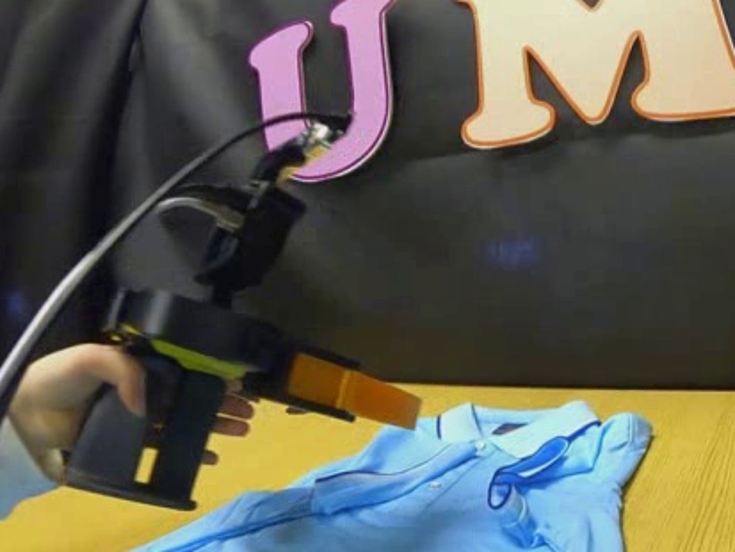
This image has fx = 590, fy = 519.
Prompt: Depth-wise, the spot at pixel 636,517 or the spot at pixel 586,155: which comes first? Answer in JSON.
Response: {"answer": "spot at pixel 636,517"}

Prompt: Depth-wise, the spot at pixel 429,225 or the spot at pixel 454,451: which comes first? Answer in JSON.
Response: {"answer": "spot at pixel 454,451"}

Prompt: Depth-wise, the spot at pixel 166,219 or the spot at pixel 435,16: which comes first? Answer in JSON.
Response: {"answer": "spot at pixel 435,16"}

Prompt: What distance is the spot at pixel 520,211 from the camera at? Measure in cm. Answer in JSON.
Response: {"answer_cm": 67.5}

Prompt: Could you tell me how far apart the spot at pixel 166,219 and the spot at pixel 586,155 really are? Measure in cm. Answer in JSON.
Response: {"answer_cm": 78.4}

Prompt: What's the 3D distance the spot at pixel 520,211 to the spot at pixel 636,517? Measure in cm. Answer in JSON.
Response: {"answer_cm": 45.2}

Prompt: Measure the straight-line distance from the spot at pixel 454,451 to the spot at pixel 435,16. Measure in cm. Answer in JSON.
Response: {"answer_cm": 62.9}

